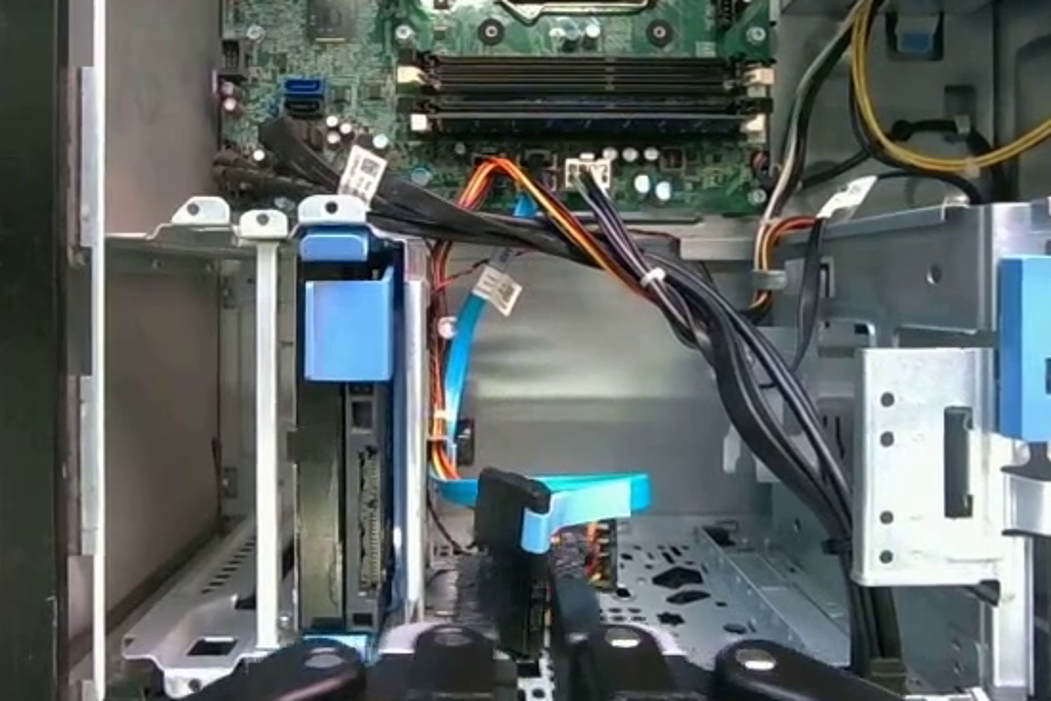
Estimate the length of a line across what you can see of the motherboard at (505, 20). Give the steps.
True size ≈ 24.5 cm
Edges: (222, 20), (769, 20)
Size in pixels = 769 − 222 = 547 px
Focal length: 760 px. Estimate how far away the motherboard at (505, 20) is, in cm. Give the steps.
Depth = focal length × true size / size in pixels = 760 × 24.5 / 547 = 34.0 cm
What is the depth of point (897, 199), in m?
0.342
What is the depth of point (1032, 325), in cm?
18.3
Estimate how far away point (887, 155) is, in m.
0.304
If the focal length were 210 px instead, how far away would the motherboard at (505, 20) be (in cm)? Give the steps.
Depth = focal length × true size / size in pixels = 210 × 24.5 / 547 = 9.4 cm
